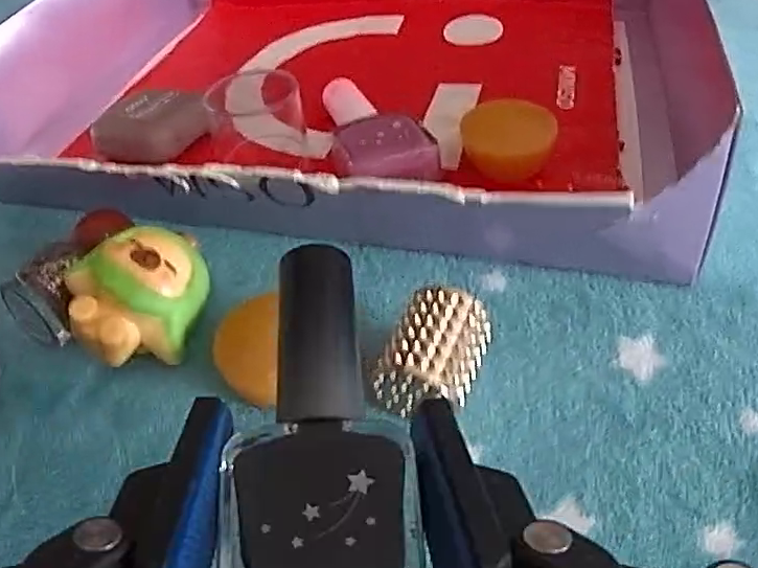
From the image, the width of the green figurine at pixel (139, 290) is estimated at 0.04 metres.
